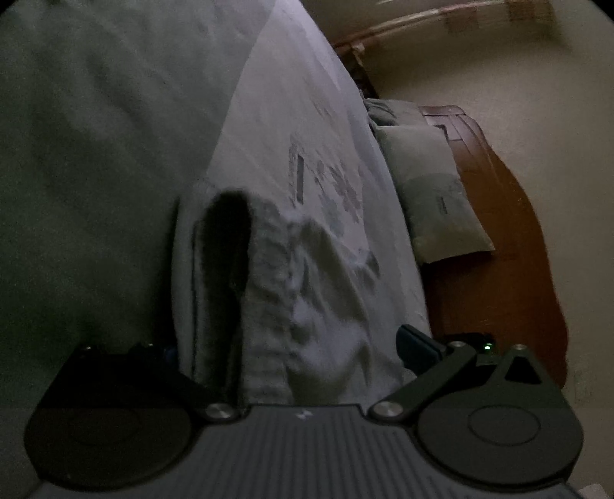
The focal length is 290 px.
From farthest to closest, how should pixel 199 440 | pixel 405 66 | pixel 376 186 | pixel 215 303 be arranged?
pixel 405 66, pixel 376 186, pixel 215 303, pixel 199 440

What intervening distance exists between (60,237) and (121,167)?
0.045 m

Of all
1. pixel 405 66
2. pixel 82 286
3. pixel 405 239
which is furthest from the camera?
pixel 405 66

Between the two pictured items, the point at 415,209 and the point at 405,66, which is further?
the point at 405,66

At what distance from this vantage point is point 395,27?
1.592 meters

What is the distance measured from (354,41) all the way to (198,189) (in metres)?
2.284

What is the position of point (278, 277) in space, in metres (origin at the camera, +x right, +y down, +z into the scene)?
(-0.011, 0.008, 0.118)

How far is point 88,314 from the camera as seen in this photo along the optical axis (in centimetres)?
8.1

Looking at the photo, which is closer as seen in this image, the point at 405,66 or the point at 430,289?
the point at 430,289

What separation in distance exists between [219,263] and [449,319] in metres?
1.122

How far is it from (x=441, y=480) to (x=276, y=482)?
0.103ft

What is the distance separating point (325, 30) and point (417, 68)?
32.44 inches

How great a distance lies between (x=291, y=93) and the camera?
33.4 centimetres

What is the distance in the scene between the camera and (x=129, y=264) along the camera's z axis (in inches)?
4.05

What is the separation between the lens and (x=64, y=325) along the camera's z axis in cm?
7.1

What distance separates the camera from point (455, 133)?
140.4cm

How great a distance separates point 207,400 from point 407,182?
3.779 ft

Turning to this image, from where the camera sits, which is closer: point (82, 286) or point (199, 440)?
point (199, 440)

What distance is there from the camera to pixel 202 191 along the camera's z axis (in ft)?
0.461

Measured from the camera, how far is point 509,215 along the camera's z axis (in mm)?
1100

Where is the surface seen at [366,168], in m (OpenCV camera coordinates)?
(0.149, -0.213, 0.636)

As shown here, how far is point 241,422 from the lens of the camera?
5.9cm

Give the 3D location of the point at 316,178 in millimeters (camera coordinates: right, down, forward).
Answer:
(15, -97, 331)
